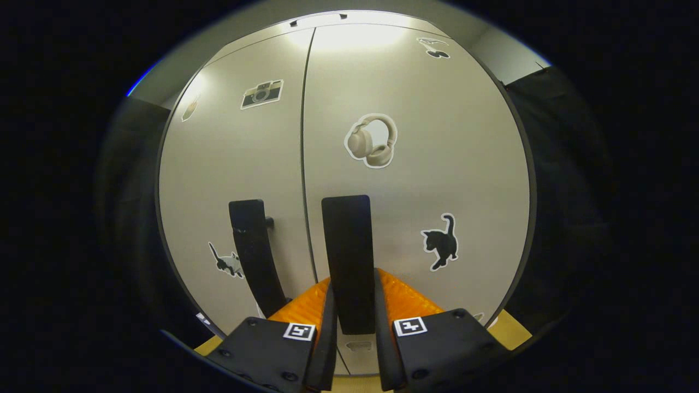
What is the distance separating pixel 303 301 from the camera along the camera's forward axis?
90 mm

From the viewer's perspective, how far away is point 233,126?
142 mm

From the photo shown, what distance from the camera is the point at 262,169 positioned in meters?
0.143

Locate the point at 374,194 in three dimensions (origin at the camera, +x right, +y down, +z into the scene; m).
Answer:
(0.019, -0.006, 0.142)

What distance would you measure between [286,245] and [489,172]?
0.214 meters

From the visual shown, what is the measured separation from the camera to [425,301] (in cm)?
8.2

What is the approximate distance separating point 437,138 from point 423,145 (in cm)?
1.8

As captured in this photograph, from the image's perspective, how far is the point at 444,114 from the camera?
137 mm

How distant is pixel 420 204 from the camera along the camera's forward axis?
142 mm

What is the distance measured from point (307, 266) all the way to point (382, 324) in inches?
3.88

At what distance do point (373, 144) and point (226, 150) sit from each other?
0.149m

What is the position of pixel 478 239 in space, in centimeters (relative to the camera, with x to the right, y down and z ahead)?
(13.1, 4.5, 14.0)

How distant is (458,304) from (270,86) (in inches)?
14.26

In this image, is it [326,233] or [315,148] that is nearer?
[326,233]

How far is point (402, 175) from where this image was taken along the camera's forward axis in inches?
5.56

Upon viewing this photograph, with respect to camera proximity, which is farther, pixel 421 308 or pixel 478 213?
pixel 478 213

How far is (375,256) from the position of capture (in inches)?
5.68

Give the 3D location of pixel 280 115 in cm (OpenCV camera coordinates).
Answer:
(-6.8, -9.4, 14.1)

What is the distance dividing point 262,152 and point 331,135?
0.066 meters

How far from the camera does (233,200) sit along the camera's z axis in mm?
144

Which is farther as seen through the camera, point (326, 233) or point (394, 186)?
point (394, 186)
